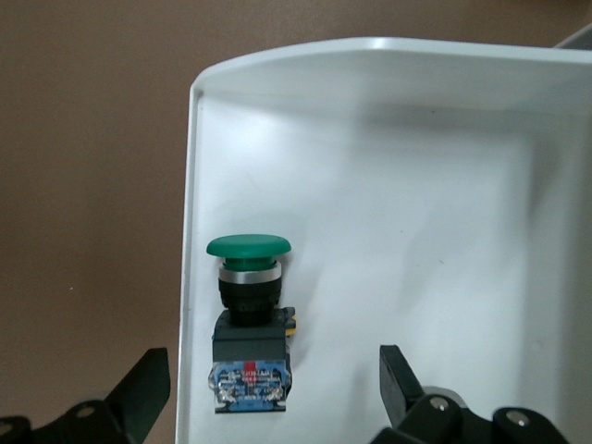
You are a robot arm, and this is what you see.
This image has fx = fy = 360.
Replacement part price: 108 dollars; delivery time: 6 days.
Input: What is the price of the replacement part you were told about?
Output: 108 dollars
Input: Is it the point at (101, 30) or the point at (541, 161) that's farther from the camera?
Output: the point at (101, 30)
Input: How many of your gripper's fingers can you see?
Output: I can see two of my gripper's fingers.
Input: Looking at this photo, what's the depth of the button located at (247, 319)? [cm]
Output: 19.1 cm
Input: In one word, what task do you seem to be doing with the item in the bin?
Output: Picking
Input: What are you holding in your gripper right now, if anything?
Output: Nothing, it's empty
